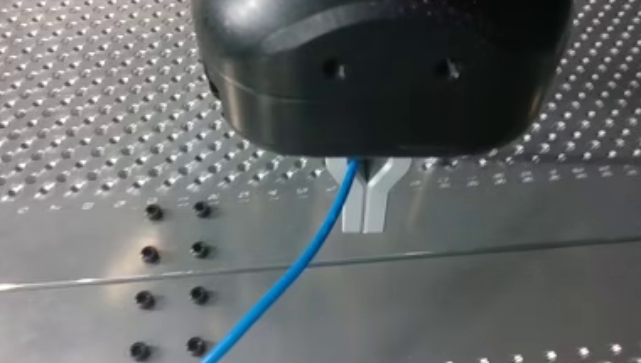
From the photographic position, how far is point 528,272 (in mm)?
320

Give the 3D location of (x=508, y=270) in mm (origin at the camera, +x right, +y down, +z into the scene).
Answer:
(118, 56, 320)

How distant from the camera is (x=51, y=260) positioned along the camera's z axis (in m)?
0.312

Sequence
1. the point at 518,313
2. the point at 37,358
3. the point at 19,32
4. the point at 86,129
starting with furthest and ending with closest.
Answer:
the point at 19,32, the point at 86,129, the point at 518,313, the point at 37,358

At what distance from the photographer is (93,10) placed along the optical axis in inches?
17.83

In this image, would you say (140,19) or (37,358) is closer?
(37,358)

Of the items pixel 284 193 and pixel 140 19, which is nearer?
pixel 284 193

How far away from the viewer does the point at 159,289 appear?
30.4 cm

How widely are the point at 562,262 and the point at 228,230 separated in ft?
0.704

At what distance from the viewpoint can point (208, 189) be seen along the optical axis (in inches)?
13.68

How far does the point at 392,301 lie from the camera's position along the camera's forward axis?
12.03 inches

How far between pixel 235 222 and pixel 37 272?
0.392 ft

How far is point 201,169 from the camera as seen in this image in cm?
35.6

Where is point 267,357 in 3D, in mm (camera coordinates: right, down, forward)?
(-30, 98, 283)

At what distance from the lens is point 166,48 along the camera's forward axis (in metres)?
0.427

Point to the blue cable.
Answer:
(299, 260)

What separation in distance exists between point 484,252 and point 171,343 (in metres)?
0.199
